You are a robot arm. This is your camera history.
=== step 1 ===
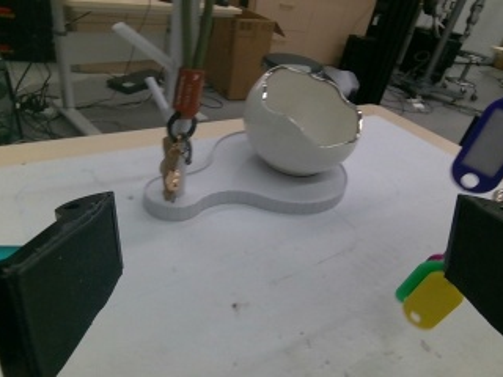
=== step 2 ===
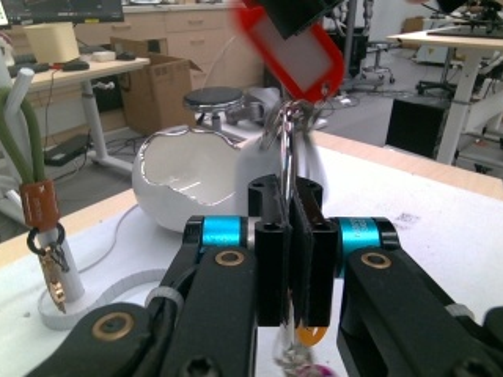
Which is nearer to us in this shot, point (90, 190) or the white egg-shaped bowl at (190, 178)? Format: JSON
{"answer": "white egg-shaped bowl at (190, 178)"}
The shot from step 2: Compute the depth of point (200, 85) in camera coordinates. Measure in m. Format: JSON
{"answer_m": 2.91}
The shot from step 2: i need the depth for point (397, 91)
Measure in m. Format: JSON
{"answer_m": 3.53}
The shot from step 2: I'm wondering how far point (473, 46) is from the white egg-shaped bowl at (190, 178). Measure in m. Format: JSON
{"answer_m": 1.75}
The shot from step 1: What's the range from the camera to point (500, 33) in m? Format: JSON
{"answer_m": 4.06}
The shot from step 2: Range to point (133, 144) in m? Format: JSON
{"answer_m": 2.38}
